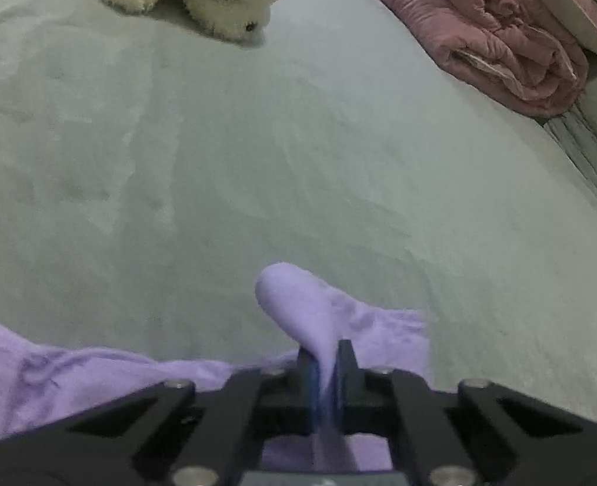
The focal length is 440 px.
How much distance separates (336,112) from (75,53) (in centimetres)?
27.4

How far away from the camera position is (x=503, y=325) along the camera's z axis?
13.83 inches

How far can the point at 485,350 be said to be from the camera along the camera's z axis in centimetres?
31.6

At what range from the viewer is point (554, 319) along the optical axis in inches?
16.08

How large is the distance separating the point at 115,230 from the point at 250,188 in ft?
0.36

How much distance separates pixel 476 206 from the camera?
483mm

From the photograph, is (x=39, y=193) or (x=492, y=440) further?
(x=39, y=193)

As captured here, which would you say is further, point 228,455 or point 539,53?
point 539,53

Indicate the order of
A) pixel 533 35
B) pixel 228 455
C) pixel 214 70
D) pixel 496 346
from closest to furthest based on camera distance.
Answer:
pixel 228 455 < pixel 496 346 < pixel 214 70 < pixel 533 35

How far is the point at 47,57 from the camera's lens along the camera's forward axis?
0.29m

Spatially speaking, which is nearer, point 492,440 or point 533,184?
point 492,440

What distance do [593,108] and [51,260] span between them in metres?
1.28

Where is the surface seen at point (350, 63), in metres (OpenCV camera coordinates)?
(0.073, -0.258, 0.598)

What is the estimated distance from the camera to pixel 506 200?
55.2cm

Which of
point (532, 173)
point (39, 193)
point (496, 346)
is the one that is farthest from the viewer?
point (532, 173)

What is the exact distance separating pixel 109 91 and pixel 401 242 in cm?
26.3

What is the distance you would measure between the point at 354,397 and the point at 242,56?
0.43 m

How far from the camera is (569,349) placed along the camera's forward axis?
38.7 centimetres

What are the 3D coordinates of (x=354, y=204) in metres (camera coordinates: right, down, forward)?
(0.046, -0.032, 0.358)

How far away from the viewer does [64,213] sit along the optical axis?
0.707ft

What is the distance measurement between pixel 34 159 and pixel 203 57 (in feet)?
0.75

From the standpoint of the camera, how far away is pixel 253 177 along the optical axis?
1.041ft

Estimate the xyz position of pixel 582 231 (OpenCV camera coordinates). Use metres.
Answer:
(0.504, -0.021, 0.670)
